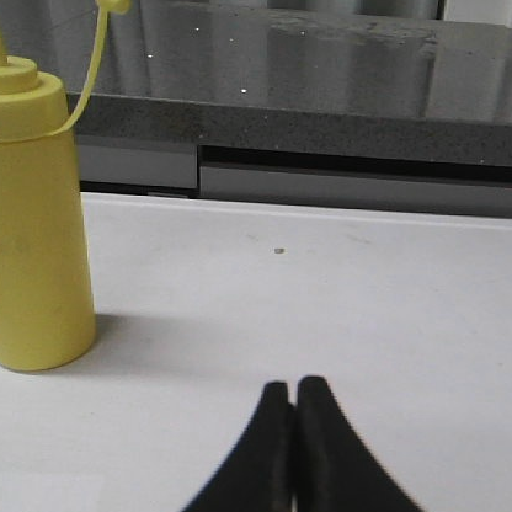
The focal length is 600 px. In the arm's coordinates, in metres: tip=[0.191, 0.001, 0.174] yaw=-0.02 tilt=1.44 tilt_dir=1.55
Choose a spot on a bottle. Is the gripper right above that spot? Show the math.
Bottle: pixel (0, 111)
Spot straight below the gripper: below the picture
Error right in the picture ≈ -0.142 m
Error up in the picture ≈ 0.197 m
Picture right, in the arm's axes = (cos(yaw), sin(yaw)) = (cos(-0.02), sin(-0.02)) = (1.000, -0.020)
Picture up, in the arm's axes = (-sin(yaw), cos(yaw)) = (0.020, 1.000)
Move = error right × picture right + error up × picture up = -0.142 × (1.000, -0.020) + 0.197 × (0.020, 1.000) = (-0.138, 0.200) m
Goal = tip + move = (0.191, 0.001) + (-0.138, 0.200) = (0.053, 0.201) m
Length of the move = √((-0.138)² + 0.200²) = 0.243 m
Lined up (within 0.02 m)? 0.243 ≥ 0.02, so no
